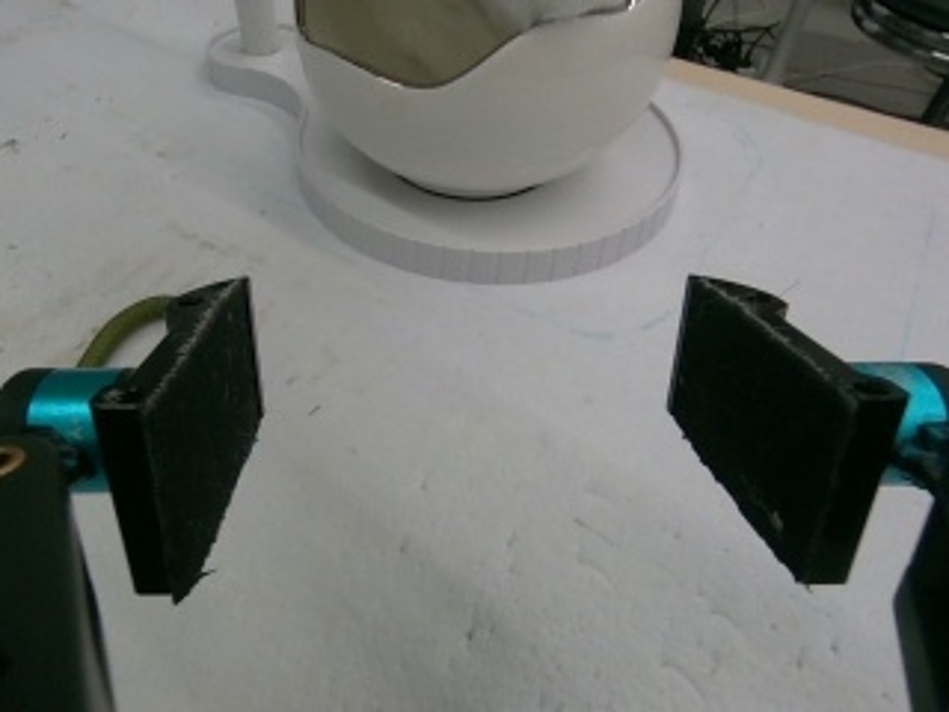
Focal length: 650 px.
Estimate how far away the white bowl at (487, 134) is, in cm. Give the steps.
Physical size ~ 11.1 cm
Edge pixels: (332, 123), (653, 89)
Size in pixels = sqrt((653 - 332)**2 + (123 - 89)**2) = 323 px
Depth = focal length * physical size / size in pixels = 650 * 11.1 / 323 = 22.3 cm
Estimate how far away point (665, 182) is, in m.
0.26
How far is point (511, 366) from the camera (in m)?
0.21
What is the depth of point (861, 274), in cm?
24.3
